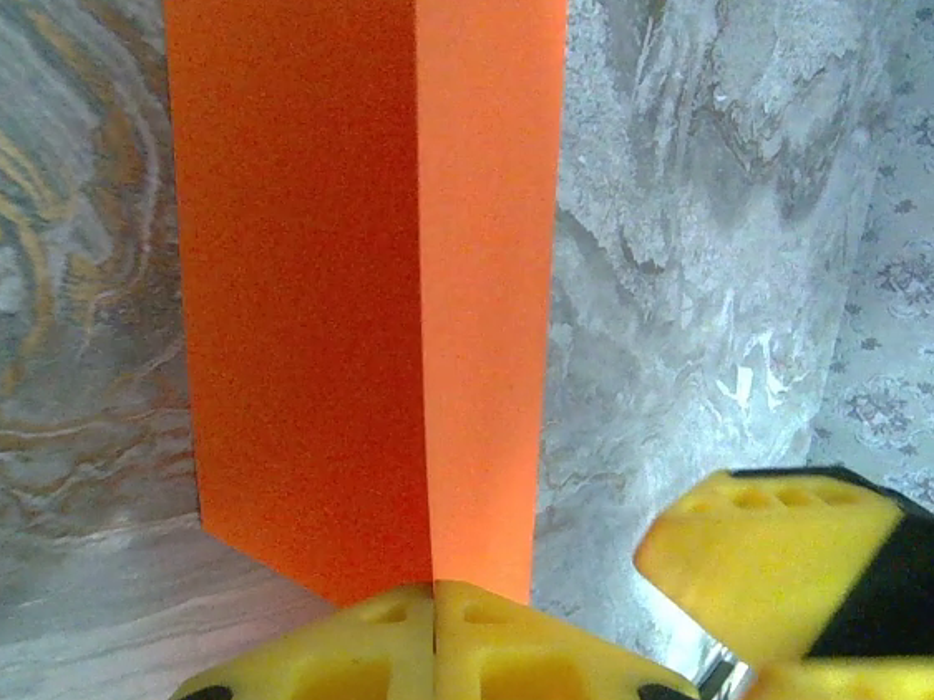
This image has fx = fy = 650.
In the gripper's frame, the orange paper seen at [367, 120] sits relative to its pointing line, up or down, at 2.6 in up.
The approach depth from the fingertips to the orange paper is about 0.5 in.
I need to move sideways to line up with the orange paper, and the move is 0.3 in left.
